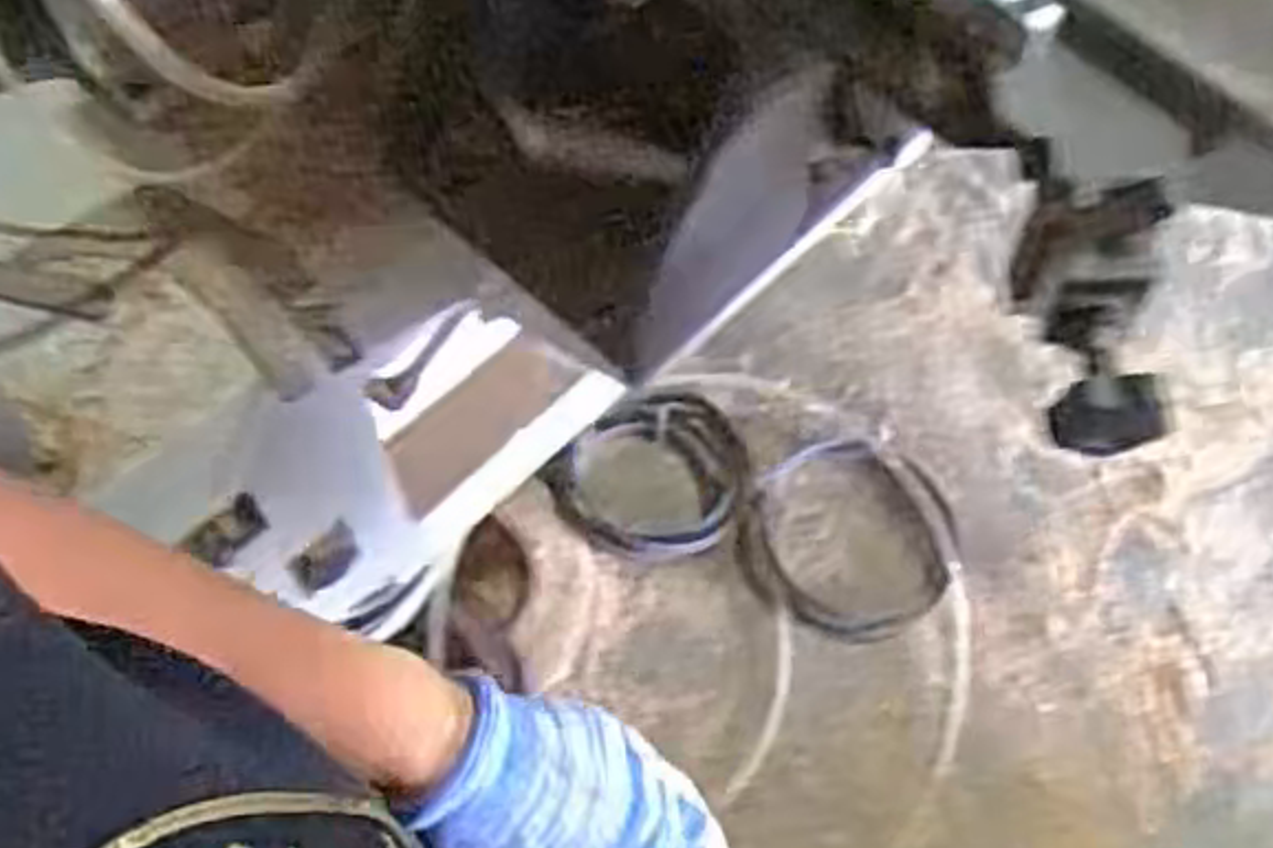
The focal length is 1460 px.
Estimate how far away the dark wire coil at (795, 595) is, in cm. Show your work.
Edges: (743, 531), (956, 531)
Actual span ~ 23.1 cm
Span in pixels = 956 - 743 = 213 px
Depth = focal length * actual span / span in pixels = 1460 * 23.1 / 213 = 158.3 cm
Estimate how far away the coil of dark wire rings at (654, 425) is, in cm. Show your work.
Edges: (539, 475), (751, 474)
Actual span ~ 23.5 cm
Span in pixels = sqrt((751 - 539)**2 + (475 - 474)**2) = 212 px
Depth = focal length * actual span / span in pixels = 1460 * 23.5 / 212 = 161.8 cm
